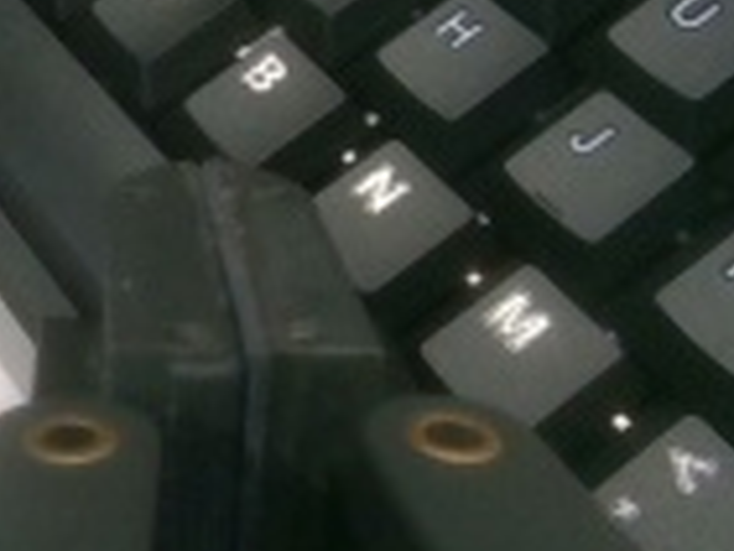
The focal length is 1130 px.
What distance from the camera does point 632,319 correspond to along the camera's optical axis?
11.6cm

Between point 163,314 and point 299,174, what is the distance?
4.8 centimetres

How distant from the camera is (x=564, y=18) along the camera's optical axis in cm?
13.0

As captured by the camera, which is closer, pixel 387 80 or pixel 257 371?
pixel 257 371

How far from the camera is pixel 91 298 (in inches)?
3.97

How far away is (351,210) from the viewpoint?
119 millimetres

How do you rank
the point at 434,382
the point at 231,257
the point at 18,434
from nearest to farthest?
the point at 18,434 < the point at 231,257 < the point at 434,382

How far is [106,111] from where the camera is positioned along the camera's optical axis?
12.7 cm

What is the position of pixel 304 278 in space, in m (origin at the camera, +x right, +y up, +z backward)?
(-0.005, 0.000, -0.085)

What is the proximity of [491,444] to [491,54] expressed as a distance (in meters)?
0.065

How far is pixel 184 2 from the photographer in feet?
0.432

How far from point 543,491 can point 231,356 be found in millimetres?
21

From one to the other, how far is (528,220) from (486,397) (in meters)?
0.020

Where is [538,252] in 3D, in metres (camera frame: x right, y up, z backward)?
(0.016, 0.003, -0.120)

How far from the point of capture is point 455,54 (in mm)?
127

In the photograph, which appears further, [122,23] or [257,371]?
[122,23]

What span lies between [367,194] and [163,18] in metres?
0.034

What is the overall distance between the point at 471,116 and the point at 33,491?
7.3 centimetres

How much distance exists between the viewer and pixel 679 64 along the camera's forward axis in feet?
0.409

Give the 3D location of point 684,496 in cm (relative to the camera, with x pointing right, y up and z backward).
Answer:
(2.6, -1.8, -10.6)

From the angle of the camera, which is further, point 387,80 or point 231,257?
point 387,80

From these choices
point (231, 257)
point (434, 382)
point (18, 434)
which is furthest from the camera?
point (434, 382)

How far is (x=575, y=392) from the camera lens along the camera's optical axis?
110 millimetres
